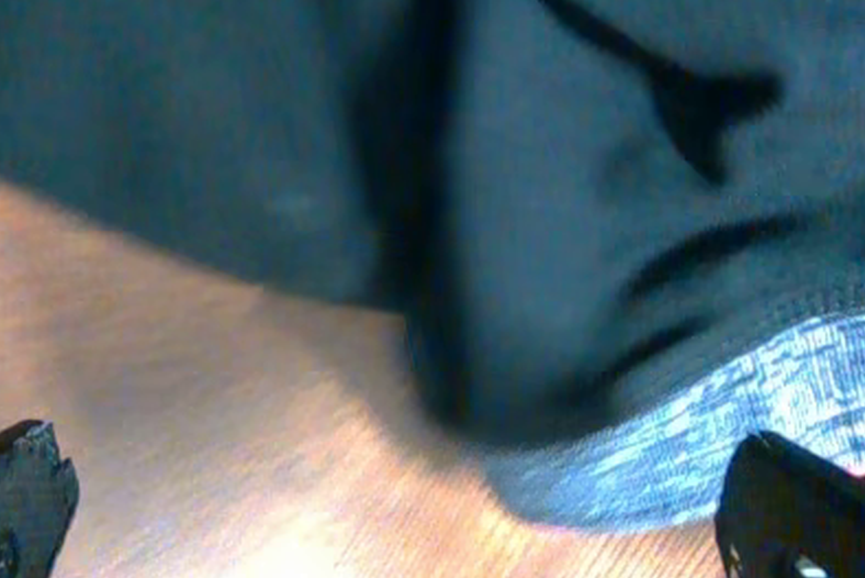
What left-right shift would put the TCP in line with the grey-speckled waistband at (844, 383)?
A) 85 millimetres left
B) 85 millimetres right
B
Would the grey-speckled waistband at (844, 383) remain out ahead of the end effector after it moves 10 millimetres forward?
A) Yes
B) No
A
